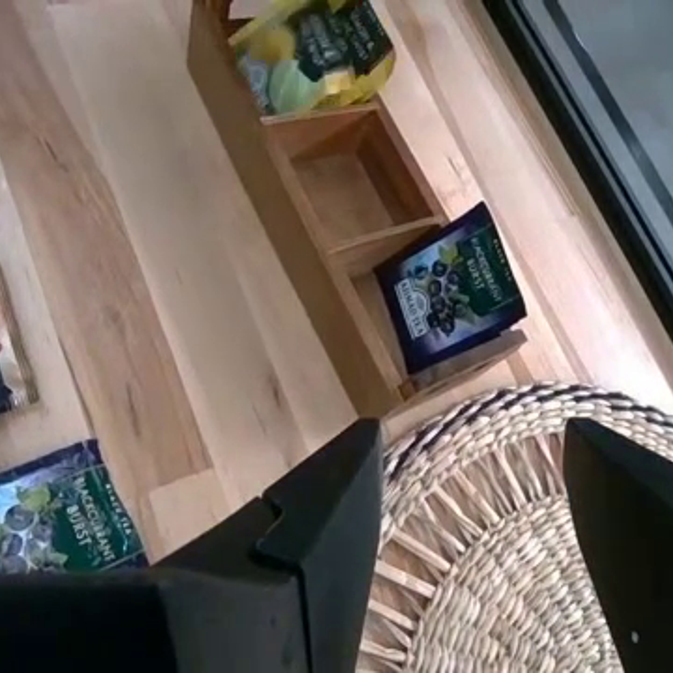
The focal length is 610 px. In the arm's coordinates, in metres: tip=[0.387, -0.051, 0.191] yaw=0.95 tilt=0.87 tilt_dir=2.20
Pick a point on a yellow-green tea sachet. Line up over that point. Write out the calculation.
Yellow-green tea sachet: at (307, 47)
Going straight down, the gripper lands at: (300, 555)
Offset right in the picture ≈ -0.029 m
Offset up in the picture ≈ 0.261 m
Picture right, in the arm's axes = (cos(yaw), sin(yaw)) = (cos(0.95), sin(0.95)) = (0.582, 0.813)
Picture up, in the arm's axes = (-sin(yaw), cos(yaw)) = (-0.813, 0.582)
Move = offset right · picture right + offset up · picture up = -0.029 · (0.582, 0.813) + 0.261 · (-0.813, 0.582) = (-0.229, 0.128) m
Goal = tip + move = (0.387, -0.051) + (-0.229, 0.128) = (0.158, 0.077) m
Distance to move = √((-0.229)² + 0.128²) = 0.262 m
Lined up to begin with (within 0.02 m)? 0.262 ≥ 0.02, so no
